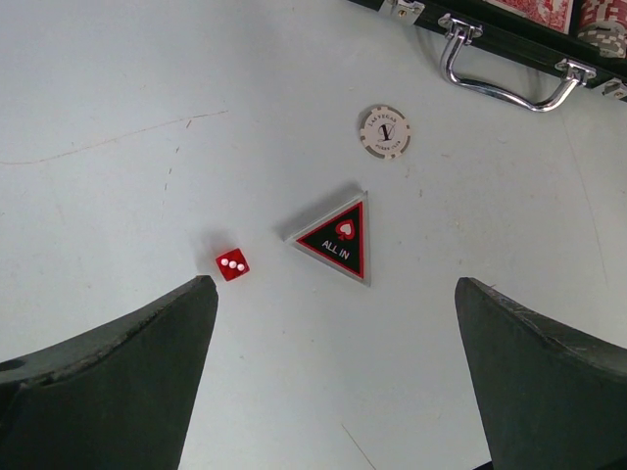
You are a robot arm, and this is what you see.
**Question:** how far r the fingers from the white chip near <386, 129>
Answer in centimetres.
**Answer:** Estimated at 20.1 centimetres.

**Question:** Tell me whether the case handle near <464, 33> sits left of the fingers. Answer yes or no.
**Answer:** no

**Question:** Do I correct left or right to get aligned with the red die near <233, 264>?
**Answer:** Left.

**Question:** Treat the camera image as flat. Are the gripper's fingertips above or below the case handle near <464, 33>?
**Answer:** The gripper's fingertips appear below the case handle near <464, 33> in the camera image.

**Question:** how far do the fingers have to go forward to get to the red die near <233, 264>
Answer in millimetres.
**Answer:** Close to 79 millimetres.

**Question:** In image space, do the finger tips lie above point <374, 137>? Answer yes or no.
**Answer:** No.

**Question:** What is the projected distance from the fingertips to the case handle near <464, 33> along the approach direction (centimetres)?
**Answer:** 22.9 centimetres more.

